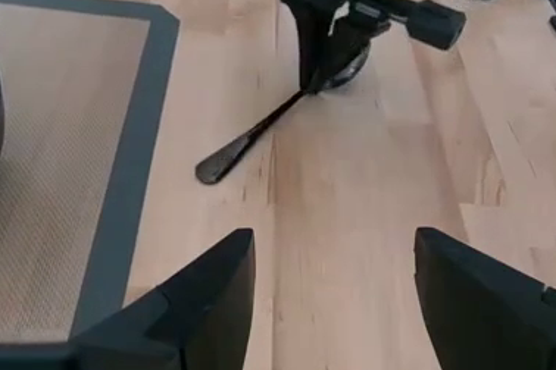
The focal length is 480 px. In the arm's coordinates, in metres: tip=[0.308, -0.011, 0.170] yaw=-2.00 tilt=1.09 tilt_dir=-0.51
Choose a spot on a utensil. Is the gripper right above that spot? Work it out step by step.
Utensil: pixel (225, 160)
Going straight down, the gripper lands: below the image
Offset right in the image ≈ -0.036 m
Offset up in the image ≈ 0.176 m
Image right, in the arm's axes = (cos(yaw), sin(yaw)) = (cos(-2.00), sin(-2.00)) = (-0.416, -0.909)
Image up, in the arm's axes = (-sin(yaw), cos(yaw)) = (0.909, -0.416)
Move = offset right × image right + offset up × image up = -0.036 × (-0.416, -0.909) + 0.176 × (0.909, -0.416) = (0.175, -0.040) m
New position = tip + move = (0.308, -0.011) + (0.175, -0.040) = (0.483, -0.051) m
Length of the move = √(0.175² + (-0.040)²) = 0.180 m
Lined up (within 0.02 m)? 0.180 ≥ 0.02, so no
